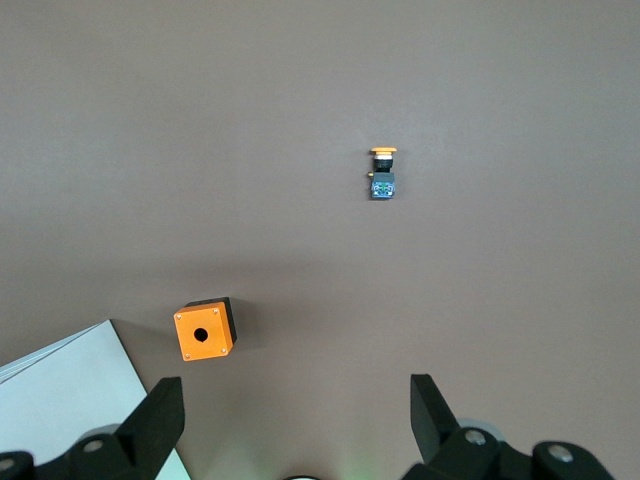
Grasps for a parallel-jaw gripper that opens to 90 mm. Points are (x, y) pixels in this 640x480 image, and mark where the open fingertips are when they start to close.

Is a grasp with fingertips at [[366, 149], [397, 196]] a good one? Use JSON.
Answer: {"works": true}

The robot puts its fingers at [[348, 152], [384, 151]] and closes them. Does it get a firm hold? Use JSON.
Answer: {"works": false, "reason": "finger_hits_object"}

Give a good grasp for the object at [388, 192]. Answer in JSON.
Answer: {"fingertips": [[365, 173], [398, 173]]}

